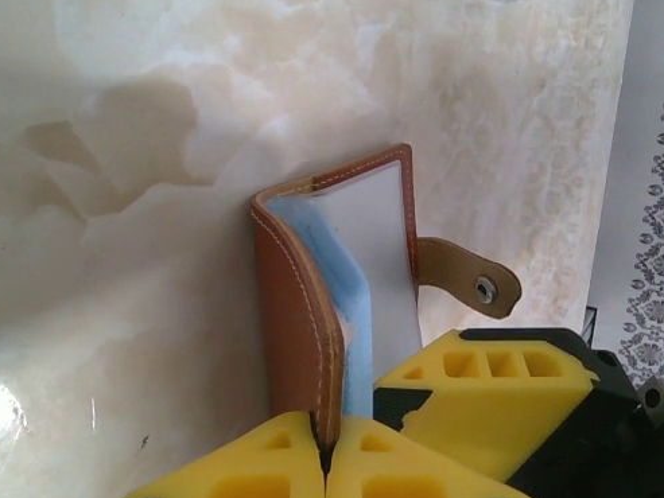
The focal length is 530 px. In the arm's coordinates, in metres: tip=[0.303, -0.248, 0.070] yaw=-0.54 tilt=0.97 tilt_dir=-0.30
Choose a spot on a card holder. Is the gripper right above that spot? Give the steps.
Card holder: at (298, 277)
Spot straight below the gripper: (135, 362)
Error right in the picture ≈ 0.012 m
Error up in the picture ≈ 0.025 m
Picture right, in the arm's axes = (cos(yaw), sin(yaw)) = (cos(-0.54), sin(-0.54)) = (0.858, -0.514)
Picture up, in the arm's axes = (-sin(yaw), cos(yaw)) = (0.514, 0.858)
Move = error right × picture right + error up × picture up = 0.012 × (0.858, -0.514) + 0.025 × (0.514, 0.858) = (0.023, 0.015) m
Goal = tip + move = (0.303, -0.248) + (0.023, 0.015) = (0.326, -0.233) m
Distance to move = √(0.023² + 0.015²) = 0.027 m
Lined up (within 0.02 m)? 0.027 ≥ 0.02, so no
